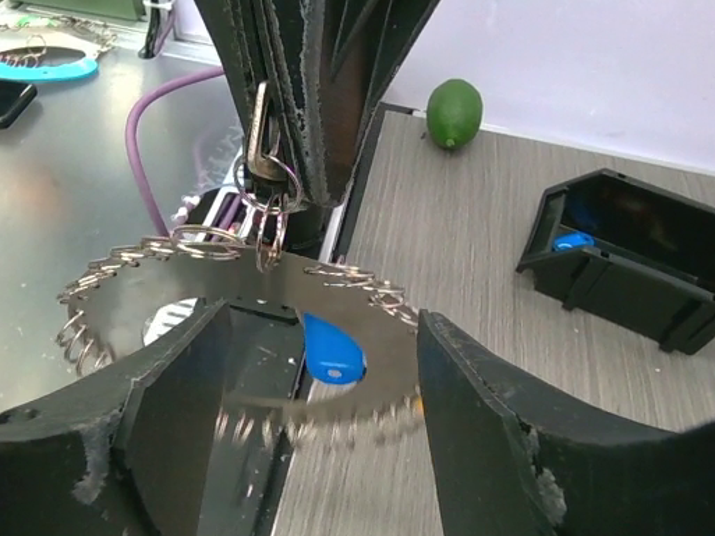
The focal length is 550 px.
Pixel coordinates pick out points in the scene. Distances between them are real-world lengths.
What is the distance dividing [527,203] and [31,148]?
0.53m

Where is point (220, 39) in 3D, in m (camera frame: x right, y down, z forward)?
(-0.030, -0.050, 0.117)

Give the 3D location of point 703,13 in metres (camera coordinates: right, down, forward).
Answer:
(0.373, -0.276, 0.596)

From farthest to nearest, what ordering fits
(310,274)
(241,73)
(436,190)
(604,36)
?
(604,36) > (436,190) > (310,274) > (241,73)

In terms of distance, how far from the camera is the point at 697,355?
19.55 inches

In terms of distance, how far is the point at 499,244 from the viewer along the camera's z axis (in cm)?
55.1

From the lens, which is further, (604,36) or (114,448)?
(604,36)

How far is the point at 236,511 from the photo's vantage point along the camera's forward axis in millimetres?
366

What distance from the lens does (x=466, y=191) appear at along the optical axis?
0.59 m

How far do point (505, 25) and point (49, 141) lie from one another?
20.96 inches

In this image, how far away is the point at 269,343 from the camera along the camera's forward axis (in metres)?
0.45

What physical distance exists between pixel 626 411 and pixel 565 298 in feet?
0.35

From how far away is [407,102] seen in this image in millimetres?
746

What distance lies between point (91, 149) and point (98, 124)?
0.143 feet

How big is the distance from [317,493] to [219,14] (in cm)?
34.1

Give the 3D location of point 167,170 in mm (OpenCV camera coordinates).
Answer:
(-198, -102, 557)

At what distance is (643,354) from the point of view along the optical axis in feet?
1.61

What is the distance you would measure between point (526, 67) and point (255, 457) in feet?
1.82

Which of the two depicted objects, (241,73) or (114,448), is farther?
(241,73)

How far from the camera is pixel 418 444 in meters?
0.41

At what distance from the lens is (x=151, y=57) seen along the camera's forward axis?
0.68m

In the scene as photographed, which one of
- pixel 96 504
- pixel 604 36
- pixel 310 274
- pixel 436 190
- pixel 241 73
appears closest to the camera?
pixel 96 504

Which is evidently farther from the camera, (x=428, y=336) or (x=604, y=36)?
(x=604, y=36)
